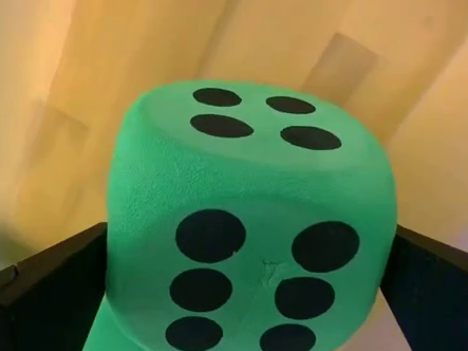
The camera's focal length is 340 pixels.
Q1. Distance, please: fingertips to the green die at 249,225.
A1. 3.2 cm

